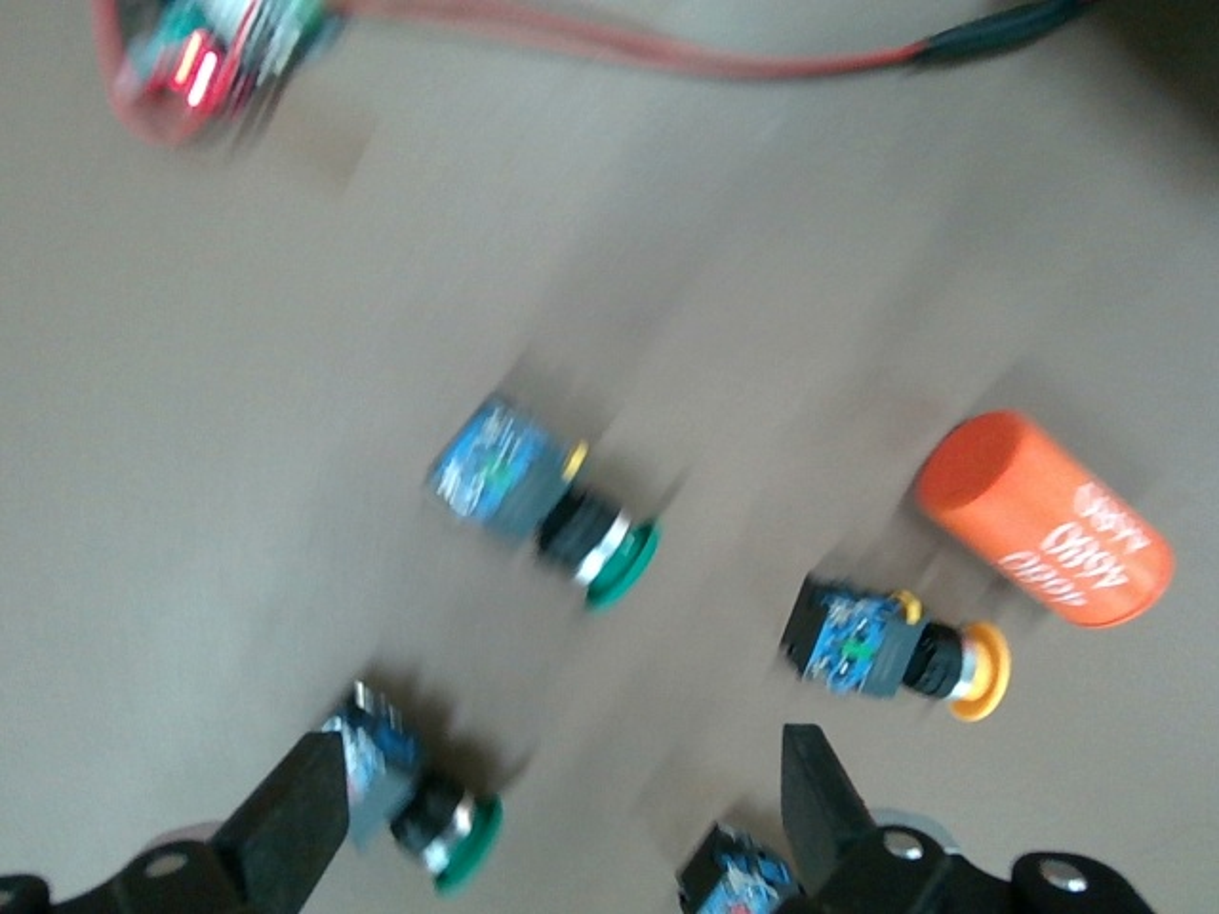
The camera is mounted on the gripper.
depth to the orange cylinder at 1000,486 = 0.25 meters
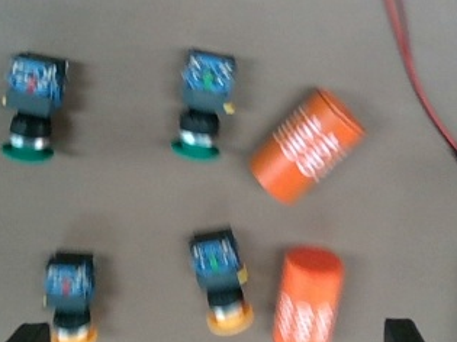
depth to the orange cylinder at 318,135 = 0.40 meters
